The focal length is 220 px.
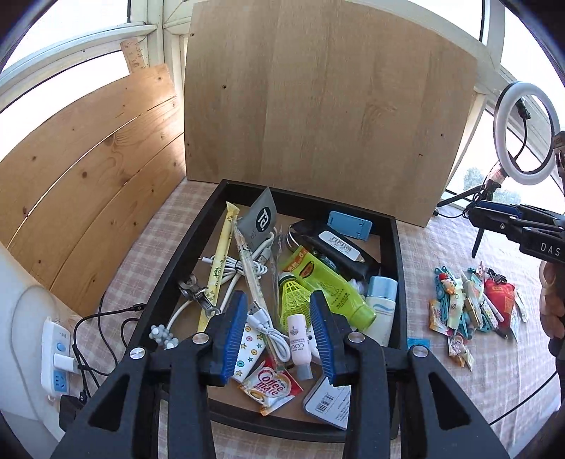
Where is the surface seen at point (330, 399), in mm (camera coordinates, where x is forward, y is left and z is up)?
(183, -55, -174)

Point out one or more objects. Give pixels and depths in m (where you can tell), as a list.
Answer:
- lime-green tube [332, 286]: 0.264 m
- checked tablecloth [494, 376]
- ring light [526, 134]
- metal clip [194, 291]: 0.252 m
- Coffee-mate sachet [270, 387]: 0.209 m
- power strip [57, 357]

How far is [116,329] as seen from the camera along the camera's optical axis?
0.764 feet

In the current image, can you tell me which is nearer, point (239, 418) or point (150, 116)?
point (239, 418)

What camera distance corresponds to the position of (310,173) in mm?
397

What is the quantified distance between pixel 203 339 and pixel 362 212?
34.2cm

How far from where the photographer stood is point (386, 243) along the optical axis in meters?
0.345

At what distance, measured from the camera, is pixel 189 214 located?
15.14 inches

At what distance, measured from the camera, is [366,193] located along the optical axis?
39.7 centimetres

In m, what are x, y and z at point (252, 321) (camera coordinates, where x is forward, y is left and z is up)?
(0.231, 0.030, -0.093)

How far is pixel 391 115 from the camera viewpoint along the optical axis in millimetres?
295

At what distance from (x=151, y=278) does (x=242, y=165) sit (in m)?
0.271

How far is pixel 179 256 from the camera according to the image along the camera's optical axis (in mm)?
269

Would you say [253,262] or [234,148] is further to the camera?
[234,148]

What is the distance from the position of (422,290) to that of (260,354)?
0.955 feet

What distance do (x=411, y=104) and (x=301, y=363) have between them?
424 millimetres

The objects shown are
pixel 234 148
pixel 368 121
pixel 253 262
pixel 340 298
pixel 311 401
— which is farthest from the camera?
pixel 234 148

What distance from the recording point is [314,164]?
0.384 metres
